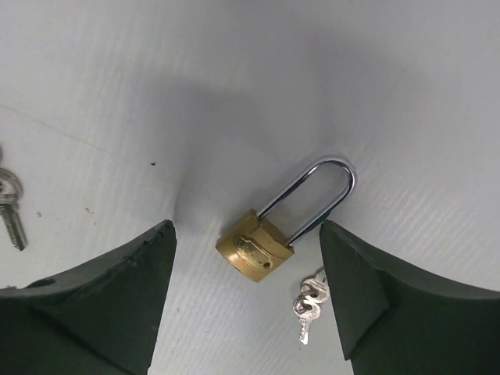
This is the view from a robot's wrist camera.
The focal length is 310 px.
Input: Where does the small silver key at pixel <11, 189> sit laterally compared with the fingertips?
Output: Left: 12cm.
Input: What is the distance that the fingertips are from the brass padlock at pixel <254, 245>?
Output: 1cm.
